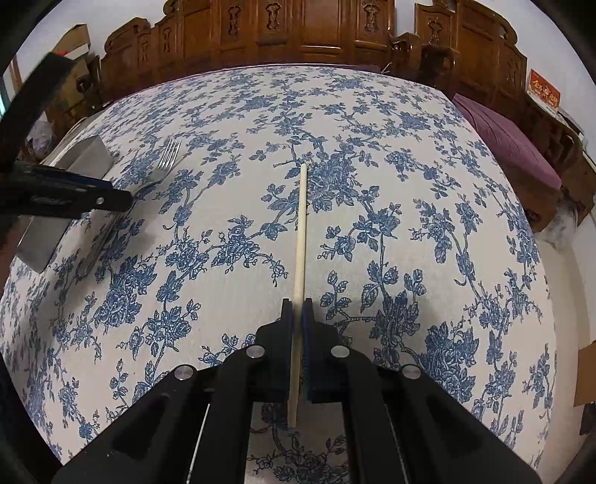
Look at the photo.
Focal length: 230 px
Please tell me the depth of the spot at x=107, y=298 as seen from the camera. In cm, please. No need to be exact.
Somewhere near 14 cm.
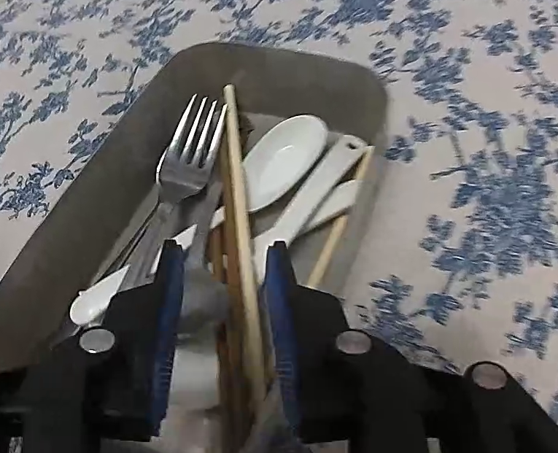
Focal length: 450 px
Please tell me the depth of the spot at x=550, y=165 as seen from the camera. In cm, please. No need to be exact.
Somewhere near 23 cm.
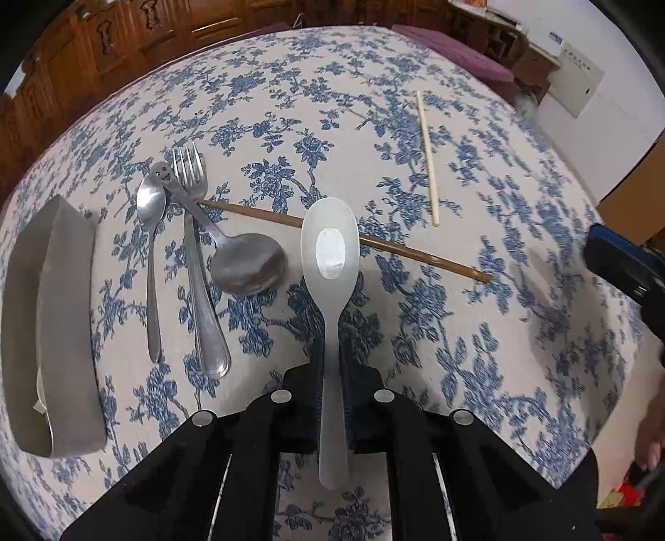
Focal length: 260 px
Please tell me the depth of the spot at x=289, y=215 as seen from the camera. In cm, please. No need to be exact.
Somewhere near 16 cm.
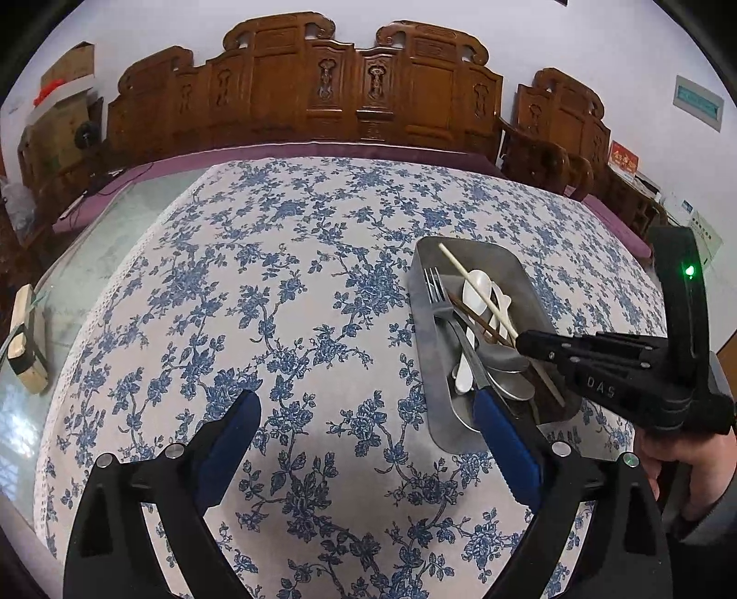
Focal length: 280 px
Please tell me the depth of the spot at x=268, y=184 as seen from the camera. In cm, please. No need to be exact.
Somewhere near 47 cm.
